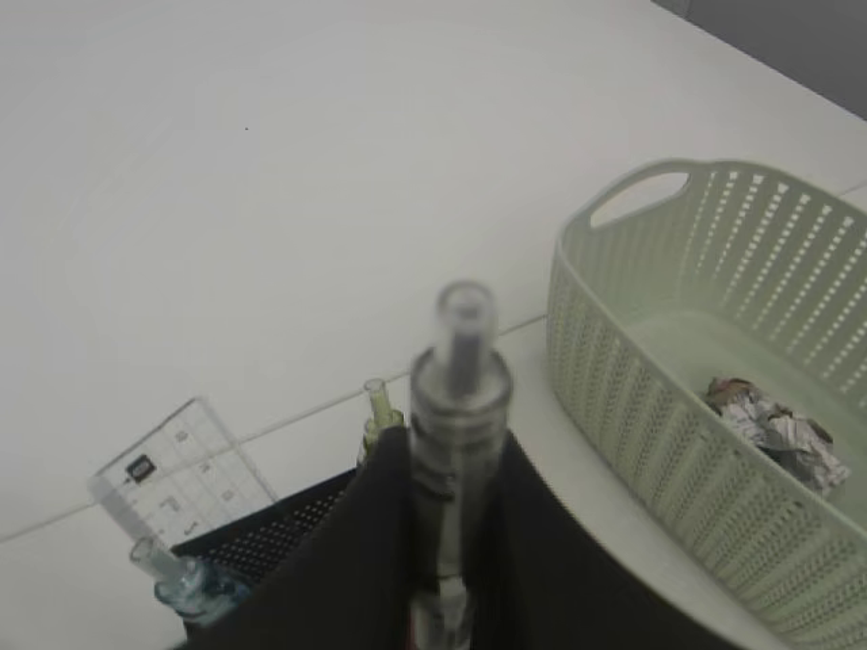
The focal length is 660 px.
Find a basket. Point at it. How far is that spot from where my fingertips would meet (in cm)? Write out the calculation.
Where the fingertips would meet: at (447, 478), depth ≈ 12.0 cm
Basket: at (650, 393), depth ≈ 24.8 cm
Forward = object depth - fingertip depth = 24.8 - 12.0 = 12.8 cm
Right of the fingertips ≈ 7.8 cm
Down from the fingertips ≈ 0.2 cm
Straight-line distance = √(forward² + right² + down²) = √(12.8² + 7.8² + 0.2²) = 15.0 cm
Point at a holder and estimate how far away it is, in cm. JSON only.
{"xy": [271, 535], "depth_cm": 17.5}
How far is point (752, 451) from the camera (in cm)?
21.5
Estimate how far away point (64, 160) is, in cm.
45.4
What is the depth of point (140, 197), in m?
0.43
